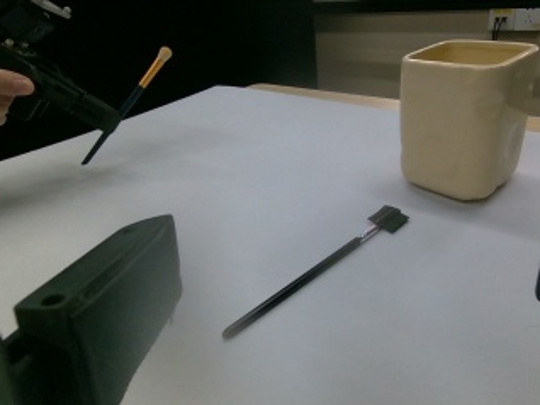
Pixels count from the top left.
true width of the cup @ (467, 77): 94 millimeters
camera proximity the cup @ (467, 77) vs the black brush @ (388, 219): The cup
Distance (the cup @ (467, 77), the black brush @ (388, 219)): 117 millimeters
